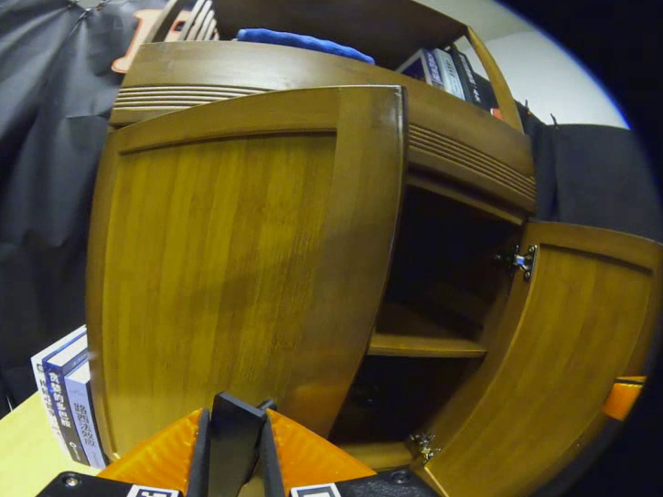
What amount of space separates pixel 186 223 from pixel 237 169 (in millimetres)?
52

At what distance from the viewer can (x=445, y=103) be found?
29.9cm

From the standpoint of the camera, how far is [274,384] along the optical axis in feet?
0.475

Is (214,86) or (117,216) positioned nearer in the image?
(117,216)

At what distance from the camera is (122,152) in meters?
0.191

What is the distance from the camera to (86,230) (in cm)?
48.4

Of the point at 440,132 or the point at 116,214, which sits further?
the point at 440,132

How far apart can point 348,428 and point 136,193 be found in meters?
0.571

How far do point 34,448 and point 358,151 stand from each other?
0.653m

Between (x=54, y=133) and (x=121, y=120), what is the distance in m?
0.459

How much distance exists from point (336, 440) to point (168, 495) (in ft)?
1.658

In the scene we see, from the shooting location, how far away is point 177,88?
22.2 cm

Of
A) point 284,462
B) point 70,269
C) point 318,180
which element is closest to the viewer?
point 284,462

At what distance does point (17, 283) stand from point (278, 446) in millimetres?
689

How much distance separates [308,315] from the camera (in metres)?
0.138

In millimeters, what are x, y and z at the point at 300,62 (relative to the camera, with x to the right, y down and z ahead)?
(-11, -226, 256)

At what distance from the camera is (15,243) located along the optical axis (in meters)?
0.336

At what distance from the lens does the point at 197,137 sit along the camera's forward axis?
6.34 inches

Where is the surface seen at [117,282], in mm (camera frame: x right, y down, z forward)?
(-174, 30, 192)

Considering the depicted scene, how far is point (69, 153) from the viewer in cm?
42.1

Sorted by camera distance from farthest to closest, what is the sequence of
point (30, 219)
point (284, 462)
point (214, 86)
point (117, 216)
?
point (30, 219), point (214, 86), point (117, 216), point (284, 462)

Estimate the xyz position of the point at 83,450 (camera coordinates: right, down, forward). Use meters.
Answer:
(-0.354, 0.369, 0.224)
